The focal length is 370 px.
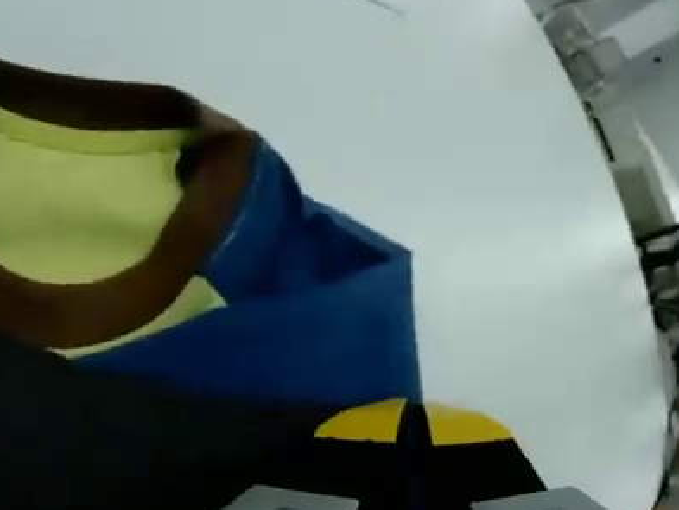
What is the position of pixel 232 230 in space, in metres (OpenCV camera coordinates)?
(-0.034, -0.007, 0.112)

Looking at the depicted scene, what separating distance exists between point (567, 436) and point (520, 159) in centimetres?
22.7

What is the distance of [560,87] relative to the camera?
0.46m

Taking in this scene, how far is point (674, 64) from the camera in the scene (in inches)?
97.48

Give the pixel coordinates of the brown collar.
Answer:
(52, 299)

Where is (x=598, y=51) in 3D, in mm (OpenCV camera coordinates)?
(2203, -1854, 2279)

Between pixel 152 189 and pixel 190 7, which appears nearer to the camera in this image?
pixel 152 189

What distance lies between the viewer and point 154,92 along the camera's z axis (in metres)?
0.11

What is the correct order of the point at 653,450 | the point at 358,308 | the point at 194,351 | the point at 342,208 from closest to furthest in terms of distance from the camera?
the point at 194,351 → the point at 358,308 → the point at 342,208 → the point at 653,450

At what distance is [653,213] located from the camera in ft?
4.45

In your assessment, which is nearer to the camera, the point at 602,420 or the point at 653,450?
the point at 602,420

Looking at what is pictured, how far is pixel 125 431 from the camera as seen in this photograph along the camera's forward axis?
84 millimetres

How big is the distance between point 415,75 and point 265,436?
232 millimetres

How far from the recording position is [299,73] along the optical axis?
17.3cm

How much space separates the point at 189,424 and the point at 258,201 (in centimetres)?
7.3

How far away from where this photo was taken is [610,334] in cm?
28.6

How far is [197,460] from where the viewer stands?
3.57 inches

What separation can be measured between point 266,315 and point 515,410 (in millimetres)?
155
